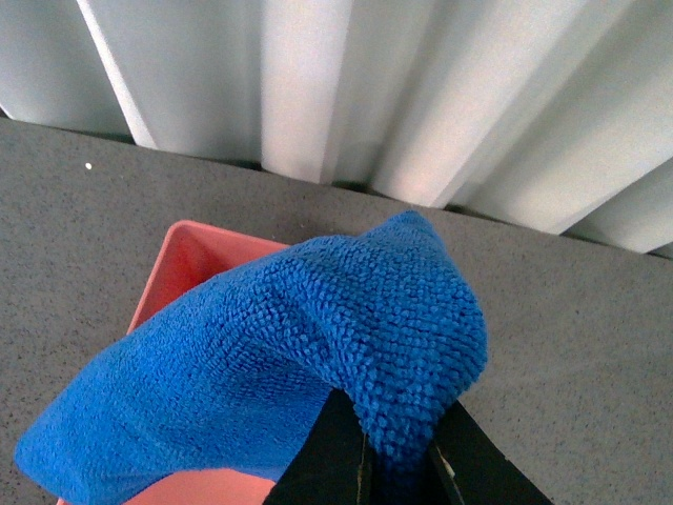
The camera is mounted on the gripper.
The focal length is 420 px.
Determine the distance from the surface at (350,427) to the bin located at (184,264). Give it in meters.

Approximately 0.332 meters.

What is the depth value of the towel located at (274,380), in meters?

0.109 meters, roughly.

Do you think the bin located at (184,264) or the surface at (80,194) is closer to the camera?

It looks like the bin located at (184,264) is nearer.

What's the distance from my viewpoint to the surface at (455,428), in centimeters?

Its depth is about 7.0 centimeters.

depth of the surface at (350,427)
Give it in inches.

2.7 inches from the camera.

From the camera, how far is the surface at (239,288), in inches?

Estimated at 4.1 inches.

